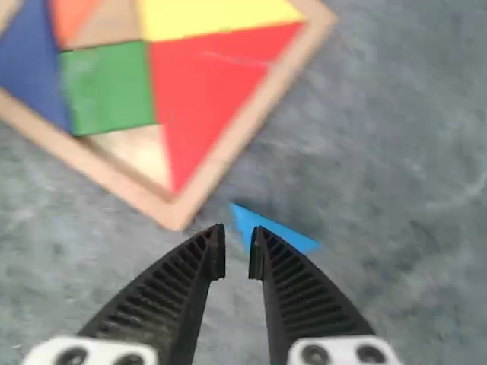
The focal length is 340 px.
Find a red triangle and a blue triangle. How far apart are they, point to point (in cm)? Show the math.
Red triangle: at (205, 75), depth ≈ 15.2 cm
Blue triangle: at (29, 62), depth ≈ 15.2 cm
Offset across the image ≈ 7.8 cm
Depth offset = 15.2 − 15.2 = 0.0 cm
Distance = √(offset across the image² + depth offset²) = √(7.8² + 0.0²) = 7.8 cm
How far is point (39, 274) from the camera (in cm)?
16.2
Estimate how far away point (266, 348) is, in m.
0.173
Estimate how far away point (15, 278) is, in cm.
16.2
